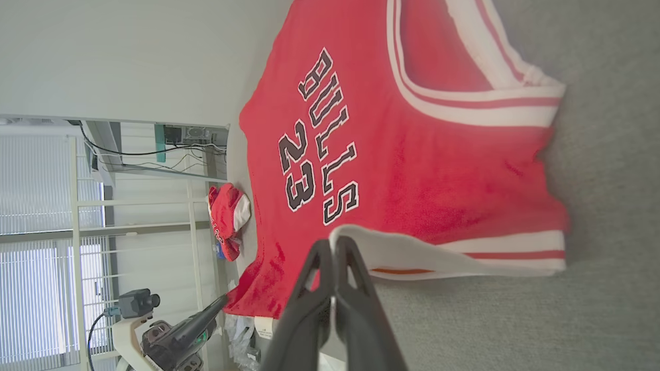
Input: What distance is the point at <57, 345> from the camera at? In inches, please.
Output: 76.7 in or so.
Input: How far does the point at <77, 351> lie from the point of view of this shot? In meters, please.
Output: I'd estimate 1.936 m.
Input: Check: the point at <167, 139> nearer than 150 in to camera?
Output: yep
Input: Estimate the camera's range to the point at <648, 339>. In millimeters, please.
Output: The depth is 103 mm.
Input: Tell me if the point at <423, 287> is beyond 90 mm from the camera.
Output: yep
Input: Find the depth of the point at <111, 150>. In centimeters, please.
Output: The point at <111, 150> sits about 136.2 cm away.
